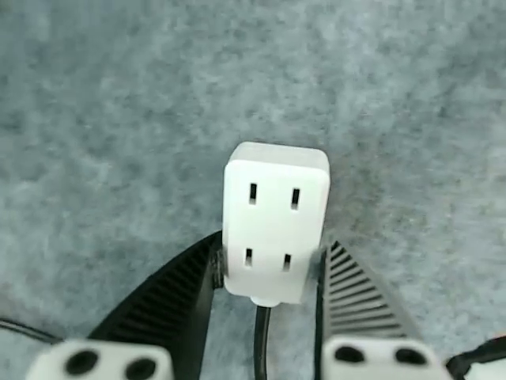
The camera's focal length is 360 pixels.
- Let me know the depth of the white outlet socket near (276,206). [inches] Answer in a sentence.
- The camera is separated from the white outlet socket near (276,206) by 4.1 inches.
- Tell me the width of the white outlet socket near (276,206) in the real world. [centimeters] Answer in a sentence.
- A grasp on the white outlet socket near (276,206) requires a jaw opening of about 3.0 centimeters.
